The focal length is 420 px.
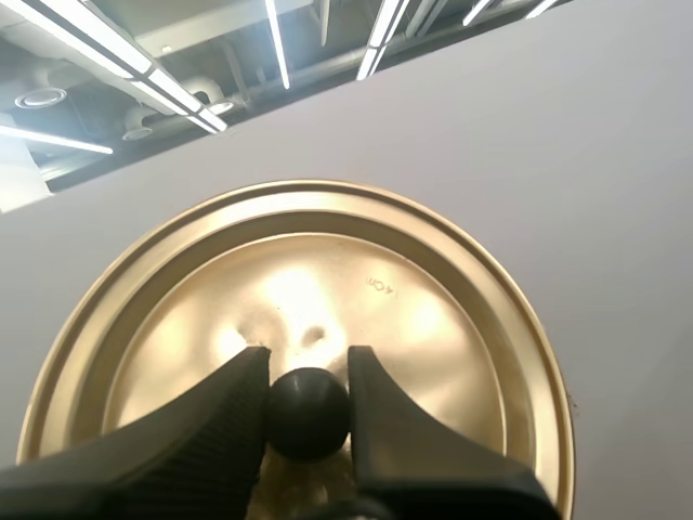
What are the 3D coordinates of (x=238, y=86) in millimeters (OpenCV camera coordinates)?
(-1117, -1672, 4053)

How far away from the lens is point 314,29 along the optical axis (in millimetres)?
4163

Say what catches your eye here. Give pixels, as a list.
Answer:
- gold lid (433, 326)

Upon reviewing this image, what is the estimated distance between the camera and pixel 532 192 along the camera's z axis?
45.6cm

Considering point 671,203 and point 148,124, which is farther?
point 148,124

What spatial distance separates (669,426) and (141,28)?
3.671m

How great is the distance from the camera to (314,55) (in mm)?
4270

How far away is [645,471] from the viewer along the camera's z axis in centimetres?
52.9

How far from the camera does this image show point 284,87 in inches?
161.67

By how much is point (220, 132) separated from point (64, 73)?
3.483m

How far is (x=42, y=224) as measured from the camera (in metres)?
0.421

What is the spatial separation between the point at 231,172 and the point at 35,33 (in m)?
2.866

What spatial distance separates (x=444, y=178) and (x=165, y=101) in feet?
11.640

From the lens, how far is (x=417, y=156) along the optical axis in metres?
0.442

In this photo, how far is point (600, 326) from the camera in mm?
488

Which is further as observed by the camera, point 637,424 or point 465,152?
point 637,424

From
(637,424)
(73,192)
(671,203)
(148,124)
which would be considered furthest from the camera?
(148,124)

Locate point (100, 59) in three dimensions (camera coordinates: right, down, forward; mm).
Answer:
(-1502, -1183, 2463)
